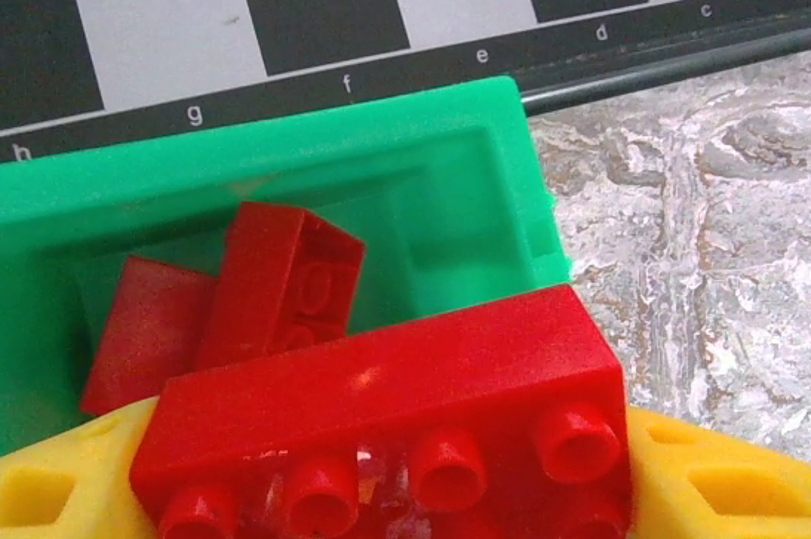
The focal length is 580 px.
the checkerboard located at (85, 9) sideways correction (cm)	7.4 left
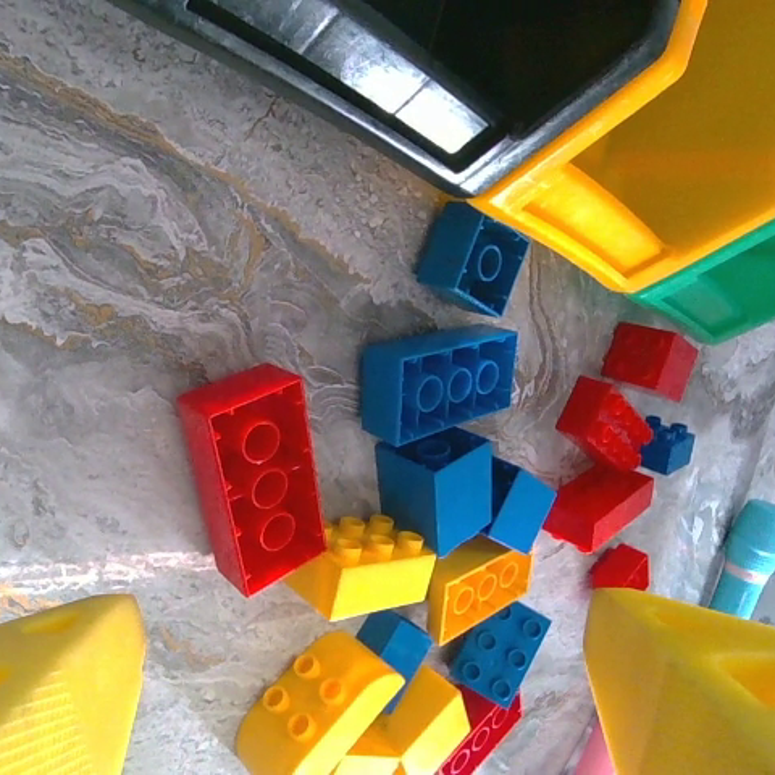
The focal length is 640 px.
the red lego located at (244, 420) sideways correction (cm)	3.3 left
